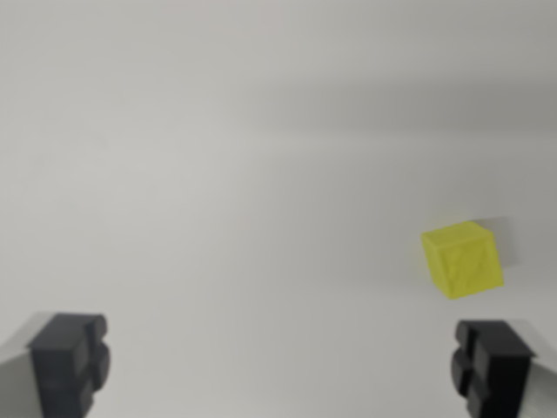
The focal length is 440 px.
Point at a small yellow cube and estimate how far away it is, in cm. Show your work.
Pixel: (464, 259)
Endpoints: (454, 225), (472, 293)
Size in the image = sqrt((472 - 454)**2 + (293 - 225)**2) = 70 px
Physical size ~ 6.9 cm
Distance = focal length * physical size / size in the image = 440 * 6.9 / 70 = 43.4 cm
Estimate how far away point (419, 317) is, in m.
0.486
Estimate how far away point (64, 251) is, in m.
0.483
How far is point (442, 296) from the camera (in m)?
0.480
